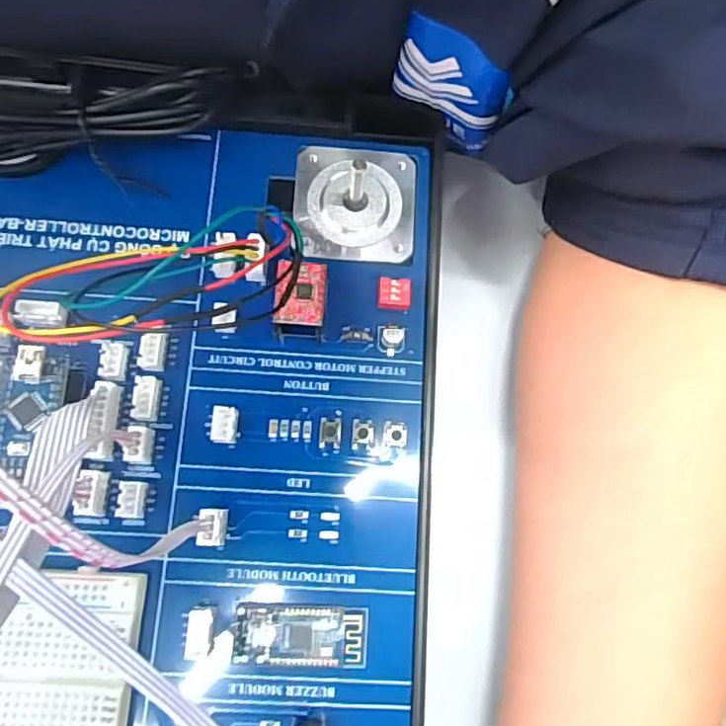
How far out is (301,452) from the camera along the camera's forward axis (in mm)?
191

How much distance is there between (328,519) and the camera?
0.186 metres

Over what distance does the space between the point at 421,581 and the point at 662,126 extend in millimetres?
142

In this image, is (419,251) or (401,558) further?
(419,251)

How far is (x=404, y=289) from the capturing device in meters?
0.200

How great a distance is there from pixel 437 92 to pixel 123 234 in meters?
0.116

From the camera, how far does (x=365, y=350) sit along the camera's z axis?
0.658 ft

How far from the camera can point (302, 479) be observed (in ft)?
0.621

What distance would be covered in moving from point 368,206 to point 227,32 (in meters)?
0.073

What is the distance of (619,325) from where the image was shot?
0.184m

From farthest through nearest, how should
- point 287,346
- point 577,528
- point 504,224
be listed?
1. point 504,224
2. point 287,346
3. point 577,528

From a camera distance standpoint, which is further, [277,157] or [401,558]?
[277,157]

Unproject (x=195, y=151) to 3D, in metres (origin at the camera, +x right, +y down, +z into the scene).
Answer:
(-0.058, -0.073, 0.212)

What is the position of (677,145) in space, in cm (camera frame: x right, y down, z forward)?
(8.4, -5.8, 16.2)

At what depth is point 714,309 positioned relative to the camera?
0.572 feet

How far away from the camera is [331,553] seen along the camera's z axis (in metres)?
0.184

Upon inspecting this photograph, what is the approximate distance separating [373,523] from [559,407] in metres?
0.068

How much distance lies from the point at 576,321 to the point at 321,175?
3.90 inches

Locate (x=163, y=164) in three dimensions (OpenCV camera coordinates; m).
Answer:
(-0.069, -0.068, 0.210)

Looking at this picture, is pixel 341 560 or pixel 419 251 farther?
pixel 419 251

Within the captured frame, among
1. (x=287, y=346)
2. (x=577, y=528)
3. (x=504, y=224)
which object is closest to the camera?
(x=577, y=528)

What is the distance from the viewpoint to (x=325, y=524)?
18.6 centimetres
